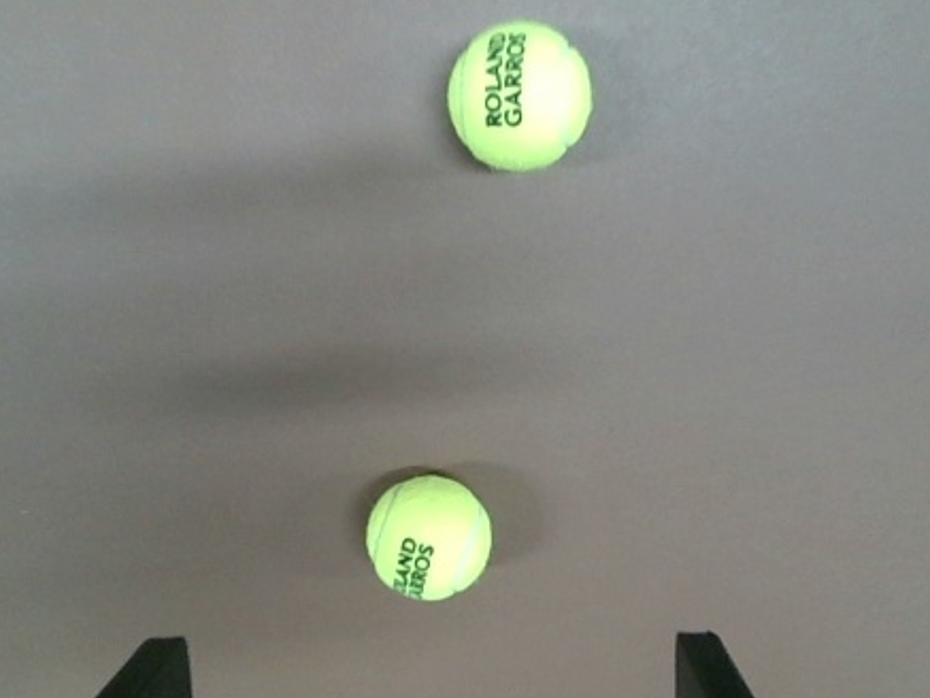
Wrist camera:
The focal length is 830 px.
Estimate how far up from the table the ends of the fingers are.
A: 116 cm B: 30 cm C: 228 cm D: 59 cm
B
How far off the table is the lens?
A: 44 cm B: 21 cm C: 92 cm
A
